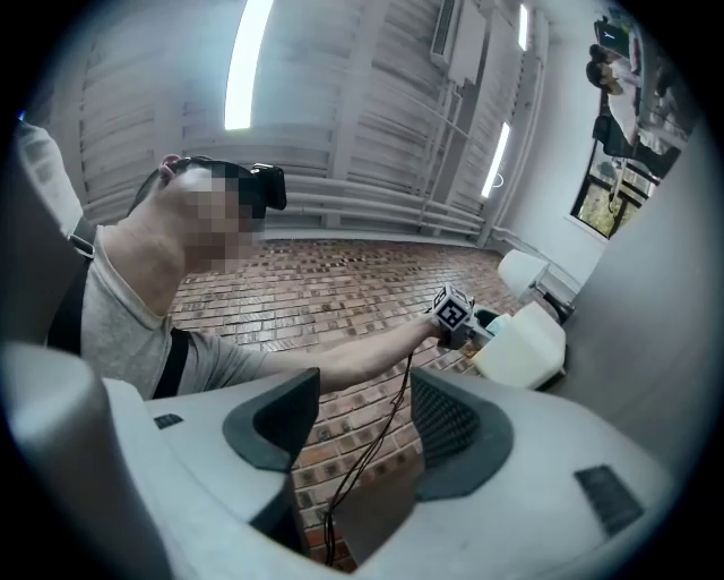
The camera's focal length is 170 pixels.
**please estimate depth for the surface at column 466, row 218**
2.35 meters.

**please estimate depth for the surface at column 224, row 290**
0.77 meters.

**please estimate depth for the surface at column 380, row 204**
1.61 meters.

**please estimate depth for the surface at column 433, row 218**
2.01 meters.

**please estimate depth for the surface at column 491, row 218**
2.44 meters.

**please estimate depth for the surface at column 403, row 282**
1.19 meters.

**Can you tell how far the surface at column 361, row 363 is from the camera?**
0.27 meters.

